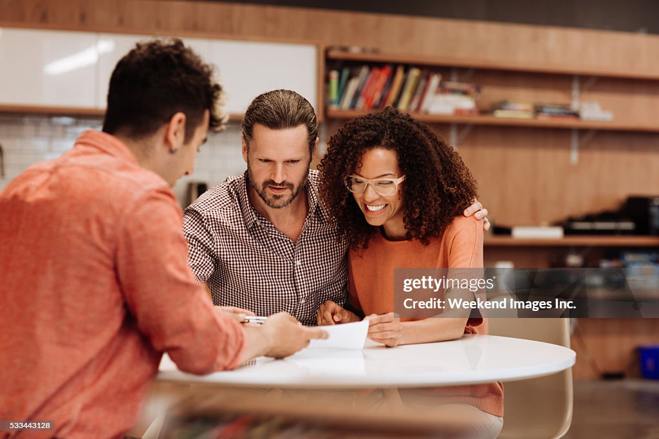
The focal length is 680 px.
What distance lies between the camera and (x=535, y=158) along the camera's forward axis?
16.8 ft

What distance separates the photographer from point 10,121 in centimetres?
443

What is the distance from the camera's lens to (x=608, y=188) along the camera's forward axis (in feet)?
17.2

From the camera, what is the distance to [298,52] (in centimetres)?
447

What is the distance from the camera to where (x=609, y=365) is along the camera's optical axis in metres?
5.15

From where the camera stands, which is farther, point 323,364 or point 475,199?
point 475,199

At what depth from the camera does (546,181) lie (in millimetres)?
5129

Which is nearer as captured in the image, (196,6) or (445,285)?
(445,285)

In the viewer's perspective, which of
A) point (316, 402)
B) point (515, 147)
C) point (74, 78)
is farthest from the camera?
point (515, 147)

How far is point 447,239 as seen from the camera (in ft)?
6.57

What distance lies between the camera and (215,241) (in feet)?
6.92

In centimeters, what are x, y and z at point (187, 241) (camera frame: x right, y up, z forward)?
(-44, -7, 209)

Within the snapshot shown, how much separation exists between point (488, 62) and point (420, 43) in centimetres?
51

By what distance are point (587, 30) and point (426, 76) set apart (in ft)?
4.75

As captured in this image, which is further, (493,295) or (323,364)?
(493,295)

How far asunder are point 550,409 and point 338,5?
3404mm

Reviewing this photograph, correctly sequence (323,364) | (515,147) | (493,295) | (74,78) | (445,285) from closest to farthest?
(323,364) < (445,285) < (493,295) < (74,78) < (515,147)

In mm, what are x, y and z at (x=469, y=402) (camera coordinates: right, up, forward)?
(381, -499, 1842)

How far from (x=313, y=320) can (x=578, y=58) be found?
385 centimetres

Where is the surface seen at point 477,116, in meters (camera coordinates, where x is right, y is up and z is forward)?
(1.04, 0.72, 4.74)

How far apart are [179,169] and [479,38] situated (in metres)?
4.03

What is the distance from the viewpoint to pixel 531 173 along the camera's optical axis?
510 cm

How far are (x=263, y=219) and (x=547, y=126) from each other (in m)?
3.51
